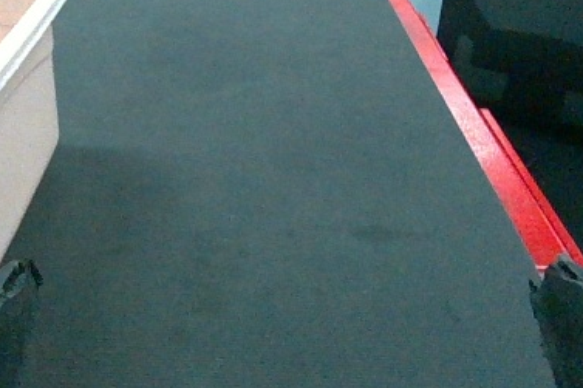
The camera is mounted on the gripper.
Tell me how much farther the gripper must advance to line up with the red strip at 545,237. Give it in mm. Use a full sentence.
The remaining forward travel before the fingers are even with the red strip at 545,237 is 270 mm.
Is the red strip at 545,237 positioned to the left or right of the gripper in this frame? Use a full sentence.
From the hand's current position, the red strip at 545,237 is to the right.
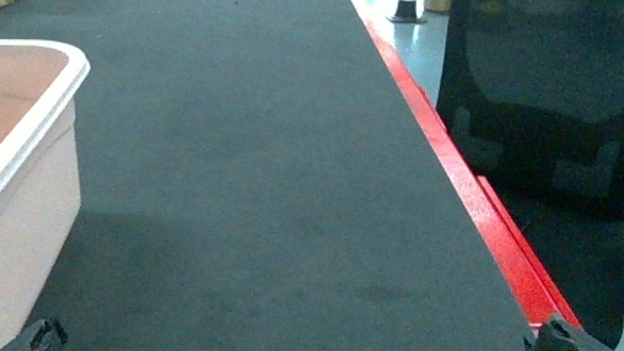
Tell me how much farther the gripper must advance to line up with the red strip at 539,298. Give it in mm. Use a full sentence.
The remaining forward travel before the fingers are even with the red strip at 539,298 is 269 mm.
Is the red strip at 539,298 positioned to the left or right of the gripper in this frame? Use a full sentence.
From the hand's current position, the red strip at 539,298 is to the right.
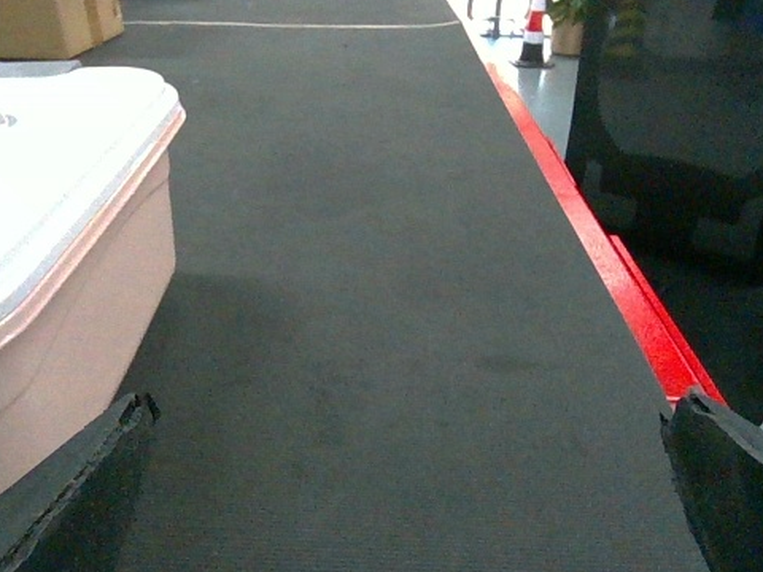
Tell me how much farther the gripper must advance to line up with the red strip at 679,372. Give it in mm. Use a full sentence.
The remaining forward travel before the fingers are even with the red strip at 679,372 is 267 mm.
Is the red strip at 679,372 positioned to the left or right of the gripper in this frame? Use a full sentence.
From the hand's current position, the red strip at 679,372 is to the right.
